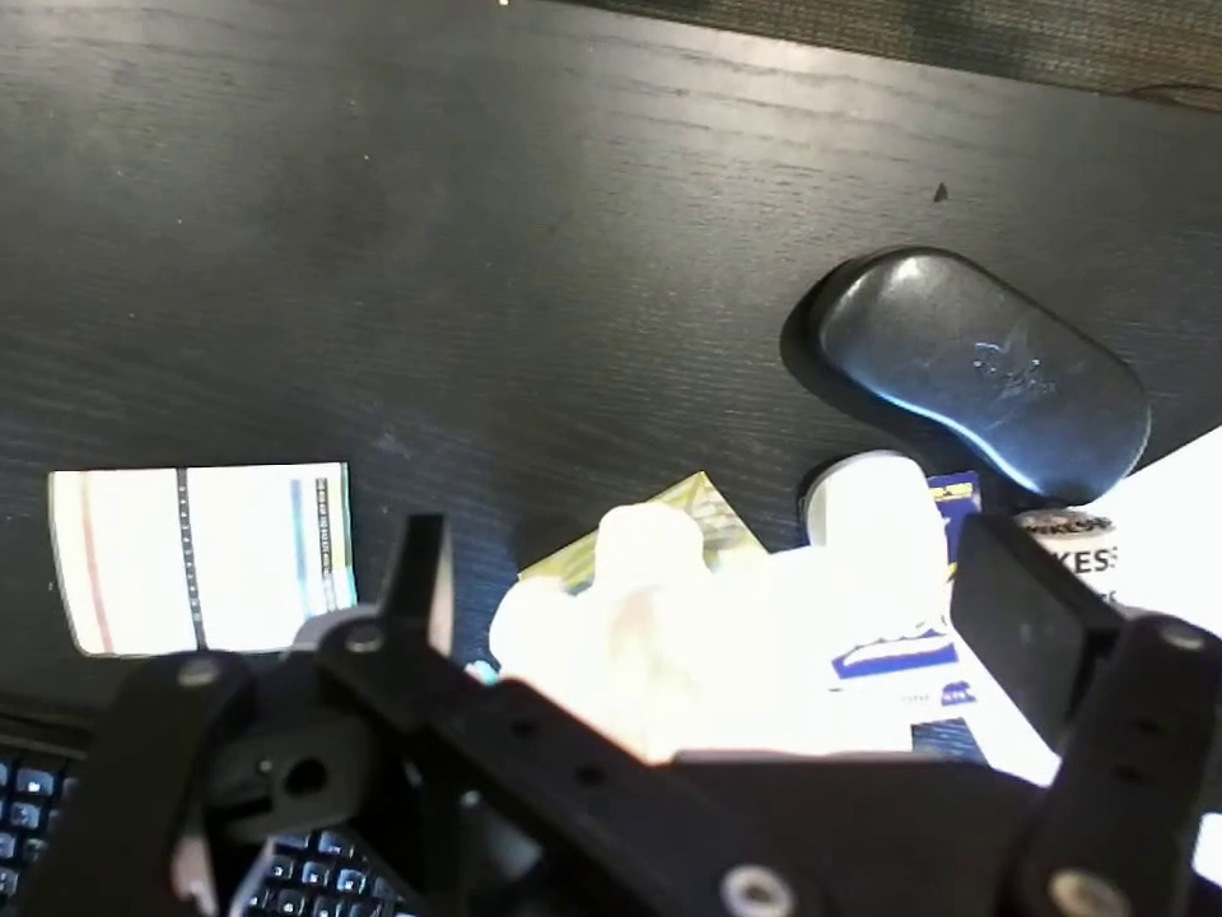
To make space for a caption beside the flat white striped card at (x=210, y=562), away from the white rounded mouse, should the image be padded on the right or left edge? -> left
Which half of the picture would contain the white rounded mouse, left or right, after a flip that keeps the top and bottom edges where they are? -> left
